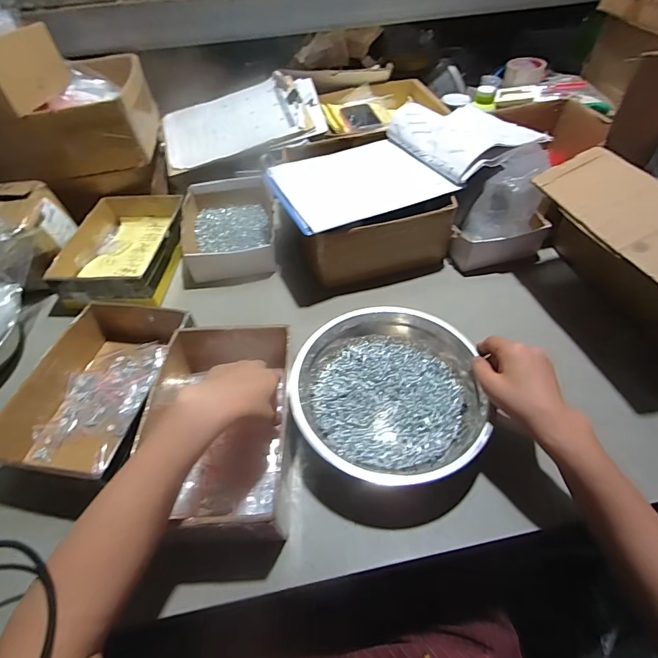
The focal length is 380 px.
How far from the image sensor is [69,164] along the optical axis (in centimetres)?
69.2

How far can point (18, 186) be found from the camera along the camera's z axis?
0.639 meters

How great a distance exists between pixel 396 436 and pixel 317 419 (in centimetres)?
10.5

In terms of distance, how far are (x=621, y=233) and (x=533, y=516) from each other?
548 mm

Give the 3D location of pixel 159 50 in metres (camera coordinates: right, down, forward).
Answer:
(-0.368, -0.606, 0.815)

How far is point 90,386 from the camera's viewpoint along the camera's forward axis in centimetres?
55.2

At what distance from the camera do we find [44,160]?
0.687 meters

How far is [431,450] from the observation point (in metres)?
0.467

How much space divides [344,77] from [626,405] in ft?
2.905

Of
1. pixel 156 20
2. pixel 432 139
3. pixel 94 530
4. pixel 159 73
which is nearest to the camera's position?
pixel 94 530

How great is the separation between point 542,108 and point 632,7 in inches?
8.90

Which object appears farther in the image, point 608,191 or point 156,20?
point 156,20

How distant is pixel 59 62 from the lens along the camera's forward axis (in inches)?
27.49

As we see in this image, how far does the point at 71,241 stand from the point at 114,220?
116mm

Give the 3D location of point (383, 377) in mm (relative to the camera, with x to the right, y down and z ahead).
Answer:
(78, 68, 531)

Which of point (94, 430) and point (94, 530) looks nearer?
point (94, 530)

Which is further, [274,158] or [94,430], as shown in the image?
[274,158]

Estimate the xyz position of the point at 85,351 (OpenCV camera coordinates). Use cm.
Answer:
(-37.3, 3.5, 57.5)

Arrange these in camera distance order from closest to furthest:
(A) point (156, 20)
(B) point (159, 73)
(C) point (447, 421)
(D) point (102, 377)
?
(C) point (447, 421) → (D) point (102, 377) → (A) point (156, 20) → (B) point (159, 73)

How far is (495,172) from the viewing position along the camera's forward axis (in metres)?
0.650

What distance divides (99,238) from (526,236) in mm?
800

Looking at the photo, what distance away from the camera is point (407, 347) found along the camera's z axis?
0.562 meters

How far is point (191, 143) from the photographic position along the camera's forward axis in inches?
31.90
